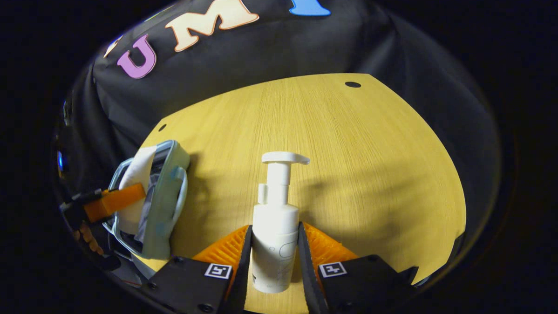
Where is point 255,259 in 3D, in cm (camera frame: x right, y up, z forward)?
(-2.3, -11.4, 11.3)

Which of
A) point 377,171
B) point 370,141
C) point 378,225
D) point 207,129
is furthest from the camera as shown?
point 207,129

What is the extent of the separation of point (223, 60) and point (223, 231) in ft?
2.197

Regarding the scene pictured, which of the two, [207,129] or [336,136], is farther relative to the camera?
[207,129]

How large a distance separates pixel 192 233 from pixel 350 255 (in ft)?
0.841

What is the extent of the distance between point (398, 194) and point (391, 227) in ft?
0.195

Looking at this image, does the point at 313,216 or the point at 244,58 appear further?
the point at 244,58

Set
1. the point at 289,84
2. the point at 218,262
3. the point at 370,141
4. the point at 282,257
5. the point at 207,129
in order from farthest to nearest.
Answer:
the point at 289,84 > the point at 207,129 > the point at 370,141 > the point at 282,257 > the point at 218,262

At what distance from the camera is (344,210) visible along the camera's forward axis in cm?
18.5

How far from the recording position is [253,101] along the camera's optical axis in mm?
470

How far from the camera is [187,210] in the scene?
239 millimetres

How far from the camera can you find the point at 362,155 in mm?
237

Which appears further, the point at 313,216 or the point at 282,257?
the point at 313,216

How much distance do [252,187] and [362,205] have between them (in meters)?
0.179

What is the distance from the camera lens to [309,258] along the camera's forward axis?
76mm

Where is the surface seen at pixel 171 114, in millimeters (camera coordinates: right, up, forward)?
(-616, 290, 674)

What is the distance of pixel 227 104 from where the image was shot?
51.4 centimetres

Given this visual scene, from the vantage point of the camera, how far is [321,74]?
515 millimetres

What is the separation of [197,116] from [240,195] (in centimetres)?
46.0

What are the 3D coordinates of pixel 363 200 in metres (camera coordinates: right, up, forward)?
(0.125, -0.069, 0.187)

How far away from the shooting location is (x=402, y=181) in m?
0.183

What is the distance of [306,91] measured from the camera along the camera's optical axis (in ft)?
1.420

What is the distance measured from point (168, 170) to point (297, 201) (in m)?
0.241
